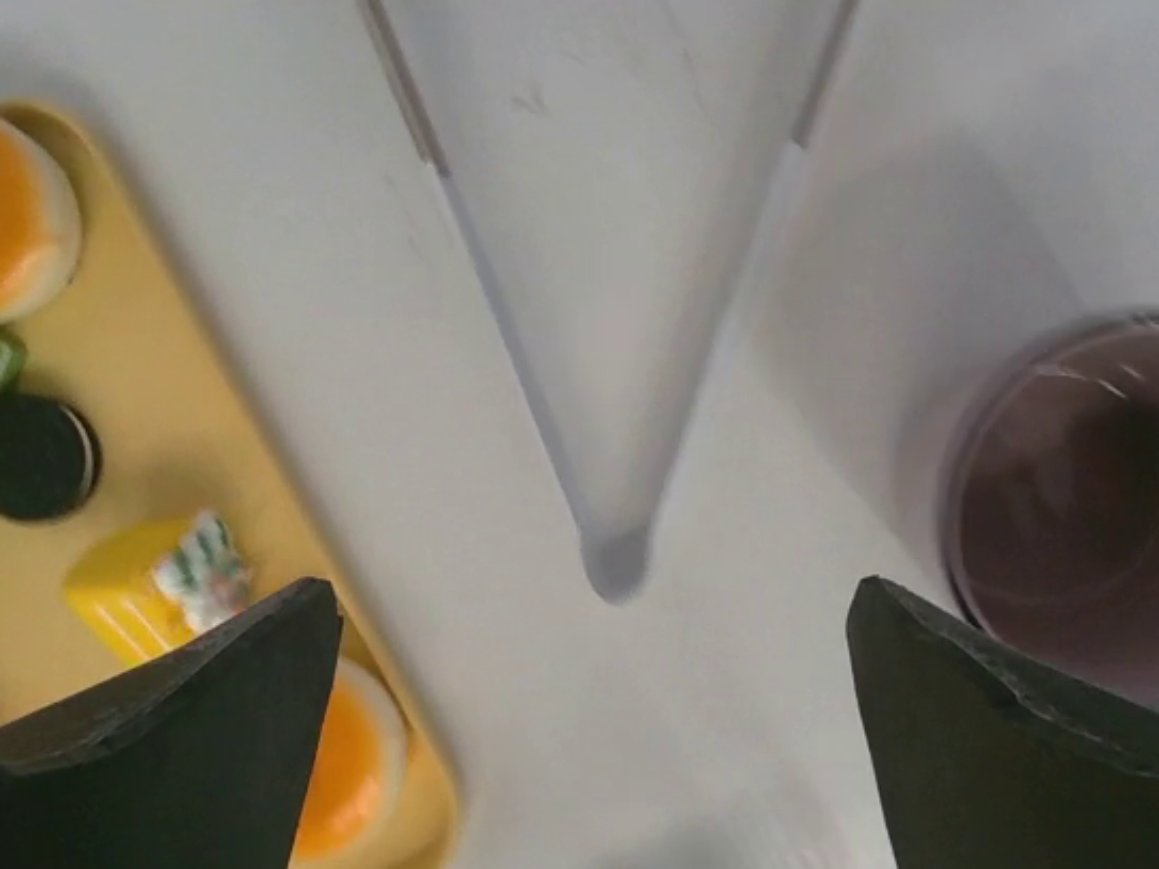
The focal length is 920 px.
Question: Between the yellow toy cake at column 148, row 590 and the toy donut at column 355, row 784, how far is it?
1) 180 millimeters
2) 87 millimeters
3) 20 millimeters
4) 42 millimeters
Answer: 2)

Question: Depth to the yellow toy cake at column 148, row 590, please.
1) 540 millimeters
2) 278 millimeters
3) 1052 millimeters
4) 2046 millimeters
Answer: 2)

